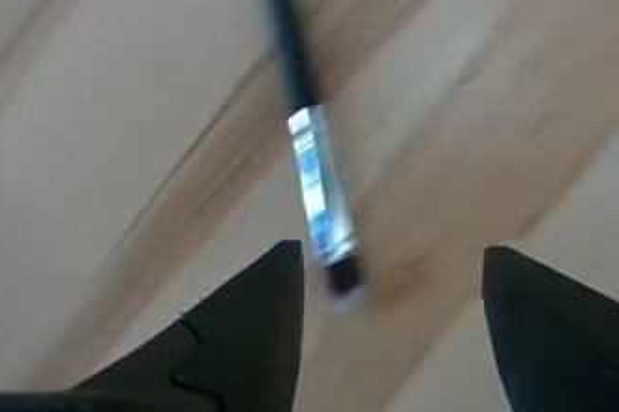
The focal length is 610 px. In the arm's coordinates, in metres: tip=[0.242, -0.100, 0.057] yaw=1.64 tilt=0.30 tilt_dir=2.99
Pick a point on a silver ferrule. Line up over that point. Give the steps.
Silver ferrule: at (327, 212)
Spot straight below the gripper: (364, 222)
Error right in the picture ≈ -0.010 m
Error up in the picture ≈ 0.003 m
Picture right, in the arm's axes = (cos(yaw), sin(yaw)) = (cos(1.64), sin(1.64)) = (-0.069, 0.998)
Picture up, in the arm's axes = (-sin(yaw), cos(yaw)) = (-0.998, -0.069)
Move = error right * picture right + error up * picture up = -0.010 * (-0.069, 0.998) + 0.003 * (-0.998, -0.069) = (-0.002, -0.010) m
Target = tip + move = (0.242, -0.100) + (-0.002, -0.010) = (0.240, -0.110) m
Distance to move = sqrt((-0.002)^2 + (-0.010)^2) = 0.010 m
Lined up before moving (within 0.02 m)? 0.010 < 0.02, so yes
